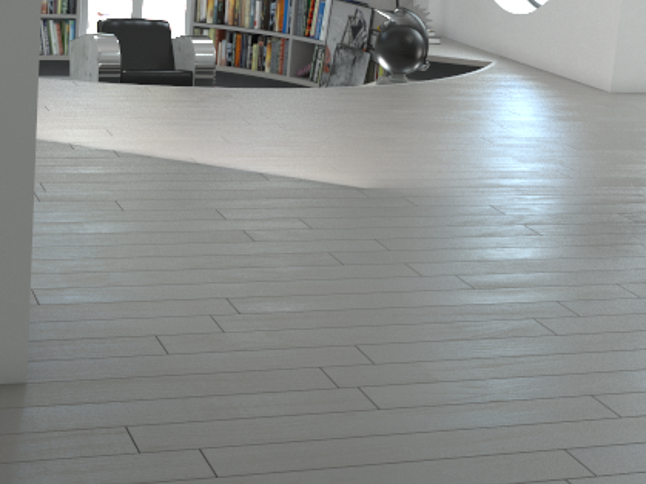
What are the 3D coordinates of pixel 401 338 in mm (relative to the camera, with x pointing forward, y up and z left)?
(3552, -246, -201)

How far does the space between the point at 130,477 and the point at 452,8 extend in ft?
24.7

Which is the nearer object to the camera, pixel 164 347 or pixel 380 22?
pixel 164 347

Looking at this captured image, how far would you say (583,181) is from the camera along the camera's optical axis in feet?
18.2

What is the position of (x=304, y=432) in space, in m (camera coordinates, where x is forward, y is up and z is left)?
(2.93, -0.40, 0.04)

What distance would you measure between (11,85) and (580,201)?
2864 millimetres

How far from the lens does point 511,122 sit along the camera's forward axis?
671 cm

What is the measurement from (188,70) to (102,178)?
4312mm

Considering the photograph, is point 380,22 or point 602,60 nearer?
point 602,60

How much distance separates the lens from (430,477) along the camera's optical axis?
2.78m

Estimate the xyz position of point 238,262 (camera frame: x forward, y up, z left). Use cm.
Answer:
(407, -6, 25)

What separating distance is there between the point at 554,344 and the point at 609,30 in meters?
4.67

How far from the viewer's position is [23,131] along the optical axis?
290 centimetres

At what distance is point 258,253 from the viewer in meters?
4.18

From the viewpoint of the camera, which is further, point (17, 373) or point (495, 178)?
point (495, 178)

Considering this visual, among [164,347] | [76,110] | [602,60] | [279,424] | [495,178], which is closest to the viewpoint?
[279,424]

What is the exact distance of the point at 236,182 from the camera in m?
5.04

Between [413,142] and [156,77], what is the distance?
11.0 feet

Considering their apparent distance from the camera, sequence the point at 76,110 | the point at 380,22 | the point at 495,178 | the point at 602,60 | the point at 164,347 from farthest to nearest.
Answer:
the point at 380,22 > the point at 602,60 > the point at 76,110 > the point at 495,178 > the point at 164,347

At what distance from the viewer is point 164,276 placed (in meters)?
3.88

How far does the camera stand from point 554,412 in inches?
124

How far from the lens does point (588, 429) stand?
3.08m

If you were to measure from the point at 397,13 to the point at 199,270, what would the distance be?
4681mm
